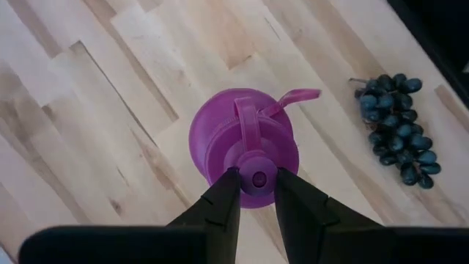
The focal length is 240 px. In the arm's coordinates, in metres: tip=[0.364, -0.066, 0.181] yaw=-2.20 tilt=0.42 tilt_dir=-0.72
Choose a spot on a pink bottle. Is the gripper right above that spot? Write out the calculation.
Pink bottle: pixel (242, 132)
Going straight down, the gripper lands at: (258, 175)
Gap right in the image ≈ -0.007 m
Gap up in the image ≈ 0.020 m
Image right, in the arm's axes = (cos(yaw), sin(yaw)) = (cos(-2.20), sin(-2.20)) = (-0.589, -0.808)
Image up, in the arm's axes = (-sin(yaw), cos(yaw)) = (0.808, -0.589)
Move = gap right × image right + gap up × image up = -0.007 × (-0.589, -0.808) + 0.020 × (0.808, -0.589) = (0.020, -0.006) m
New position = tip + move = (0.364, -0.066) + (0.020, -0.006) = (0.384, -0.072) m
Length of the move = √(0.020² + (-0.006)²) = 0.021 m
Lined up (within 0.02 m)? 0.021 ≥ 0.02, so no
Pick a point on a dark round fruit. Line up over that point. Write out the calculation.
Dark round fruit: pixel (432, 169)
Going straight down, the gripper lands at: (258, 175)
Gap right in the image ≈ 0.231 m
Gap up in the image ≈ -0.012 m (as if seen from straight overhead; perspective puts the point's pixel above the landing spot)
Image right, in the arm's axes = (cos(yaw), sin(yaw)) = (cos(-2.20), sin(-2.20)) = (-0.589, -0.808)
Image up, in the arm's axes = (-sin(yaw), cos(yaw)) = (0.808, -0.589)
Move = gap right × image right + gap up × image up = 0.231 × (-0.589, -0.808) + (-0.012) × (0.808, -0.589) = (-0.146, -0.180) m
New position = tip + move = (0.364, -0.066) + (-0.146, -0.180) = (0.218, -0.246) m
Length of the move = √((-0.146)² + (-0.180)²) = 0.232 m
Lined up before moving (within 0.02 m)? 0.232 ≥ 0.02, so no
